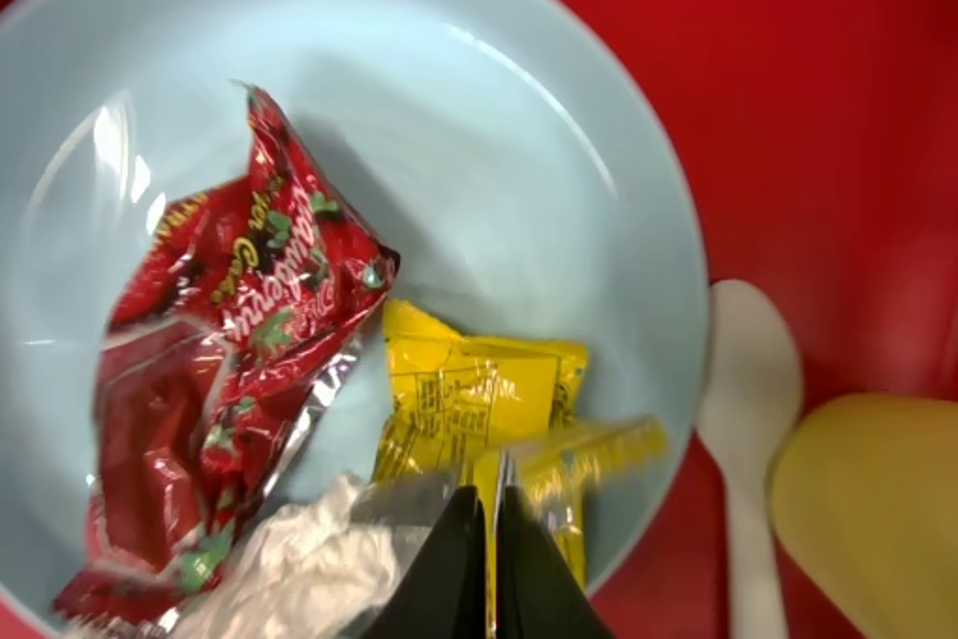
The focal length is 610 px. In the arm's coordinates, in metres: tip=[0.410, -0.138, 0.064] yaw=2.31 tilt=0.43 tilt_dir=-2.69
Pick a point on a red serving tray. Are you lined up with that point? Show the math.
Red serving tray: pixel (868, 87)
Spot straight below the gripper: (465, 433)
Gap right in the picture ≈ 0.117 m
Gap up in the picture ≈ 0.093 m
Picture right, in the arm's axes = (cos(yaw), sin(yaw)) = (cos(2.31), sin(2.31)) = (-0.674, 0.739)
Picture up, in the arm's axes = (-sin(yaw), cos(yaw)) = (-0.739, -0.674)
Move = gap right * picture right + gap up * picture up = 0.117 * (-0.674, 0.739) + 0.093 * (-0.739, -0.674) = (-0.148, 0.024) m
Target = tip + move = (0.410, -0.138) + (-0.148, 0.024) = (0.262, -0.114) m
Distance to move = sqrt((-0.148)^2 + 0.024^2) = 0.150 m
Lined up (within 0.02 m)? 0.150 >= 0.02, so no
